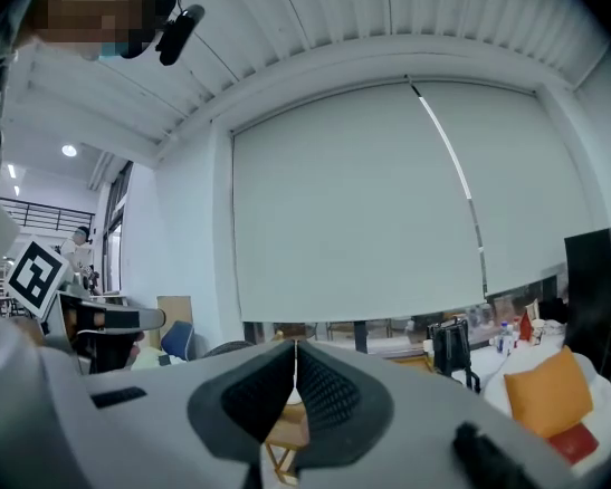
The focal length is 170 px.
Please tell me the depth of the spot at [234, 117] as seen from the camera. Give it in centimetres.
142.9cm, roughly.
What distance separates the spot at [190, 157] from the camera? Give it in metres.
About 1.457m from the camera.
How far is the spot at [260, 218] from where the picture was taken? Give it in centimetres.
Somewhere near 129.6cm.
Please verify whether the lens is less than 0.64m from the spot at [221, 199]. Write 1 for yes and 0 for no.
0
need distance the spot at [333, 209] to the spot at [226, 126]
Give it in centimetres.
Approximately 148.3cm.
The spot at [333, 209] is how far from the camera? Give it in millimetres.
Roughly 1122mm.
